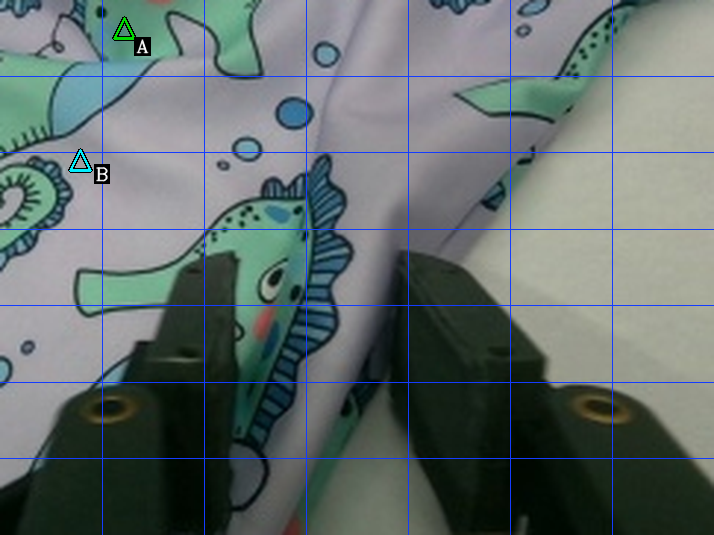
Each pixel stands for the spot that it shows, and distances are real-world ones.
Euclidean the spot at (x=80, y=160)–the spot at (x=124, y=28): 4.2 cm.
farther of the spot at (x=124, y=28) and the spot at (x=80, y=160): The spot at (x=124, y=28).
